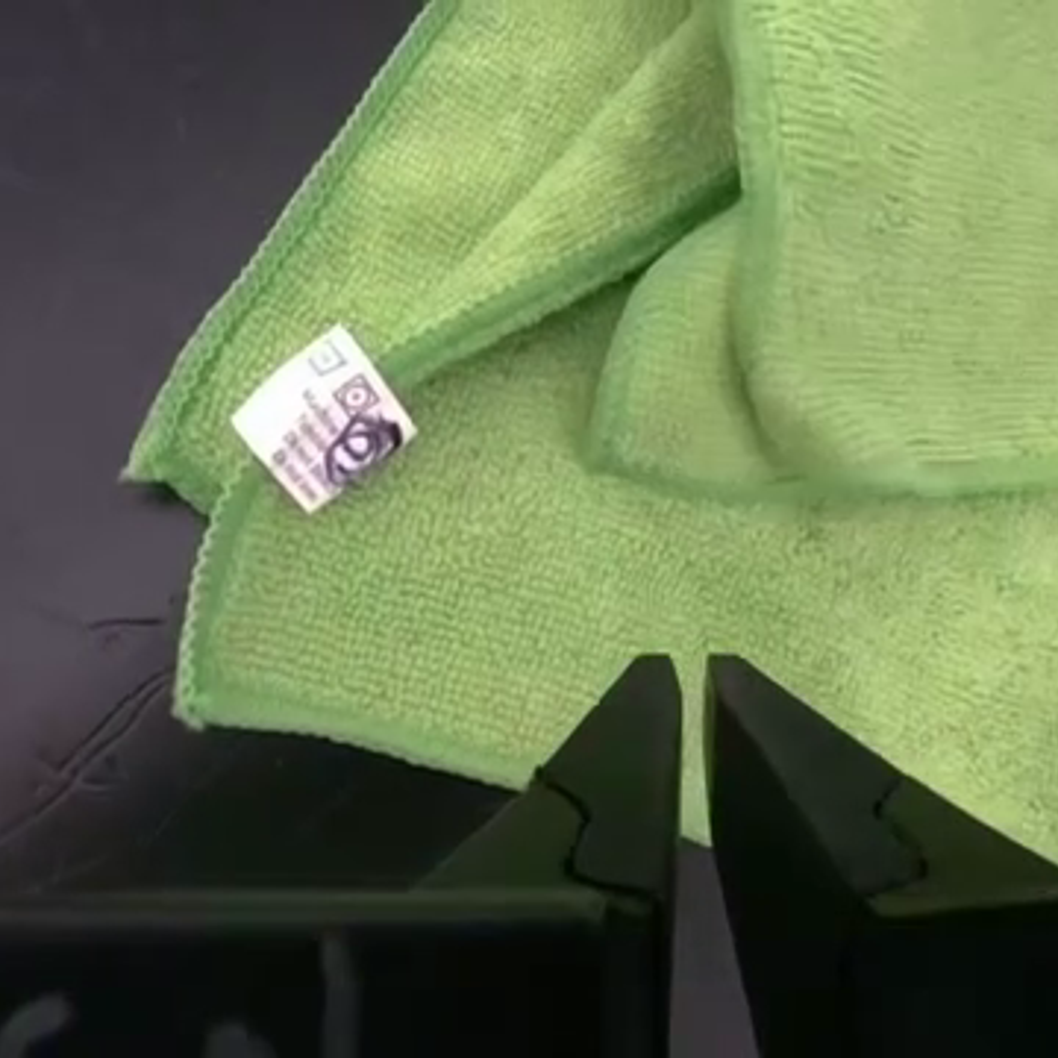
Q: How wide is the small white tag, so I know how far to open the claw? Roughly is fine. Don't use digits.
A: Two centimetres
